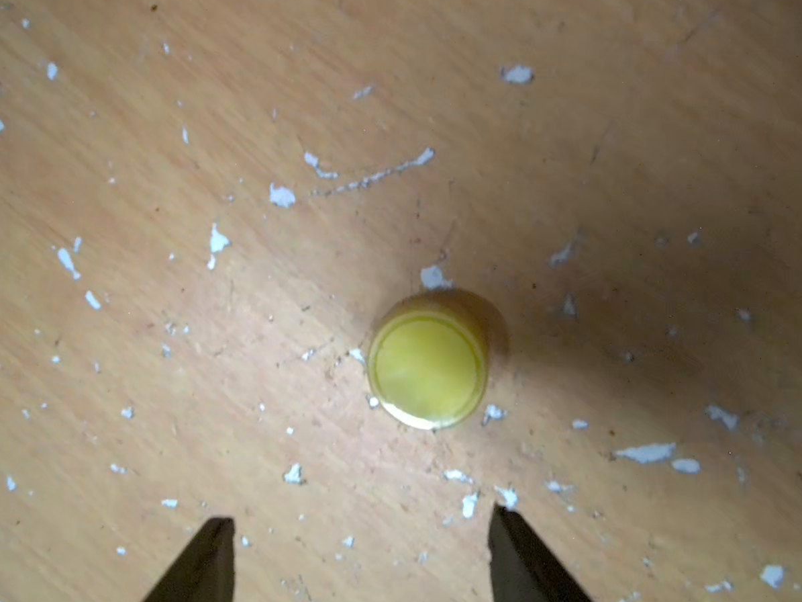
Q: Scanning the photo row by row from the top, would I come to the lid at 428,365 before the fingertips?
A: Yes
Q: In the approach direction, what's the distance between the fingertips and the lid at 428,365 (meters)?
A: 0.037 m
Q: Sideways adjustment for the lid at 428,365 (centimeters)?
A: Right by 2.0 cm
